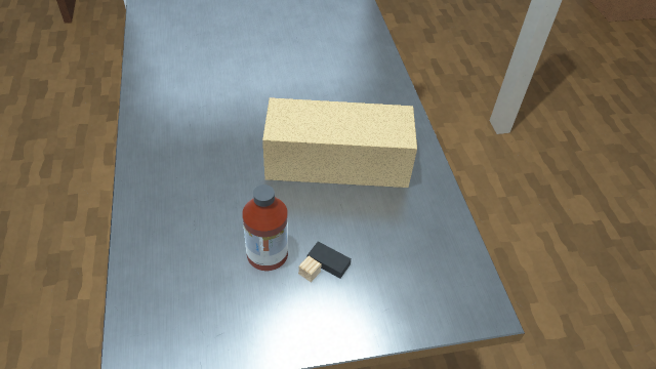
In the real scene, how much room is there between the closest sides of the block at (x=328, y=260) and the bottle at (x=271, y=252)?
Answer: about 0.032 metres
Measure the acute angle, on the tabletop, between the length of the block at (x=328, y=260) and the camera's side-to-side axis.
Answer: about 31°
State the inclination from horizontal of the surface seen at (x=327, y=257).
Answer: about 1°
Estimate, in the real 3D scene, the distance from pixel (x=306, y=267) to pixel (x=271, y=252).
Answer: about 0.060 metres
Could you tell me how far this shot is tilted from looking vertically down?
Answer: about 41°
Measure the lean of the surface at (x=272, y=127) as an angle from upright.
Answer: about 90°
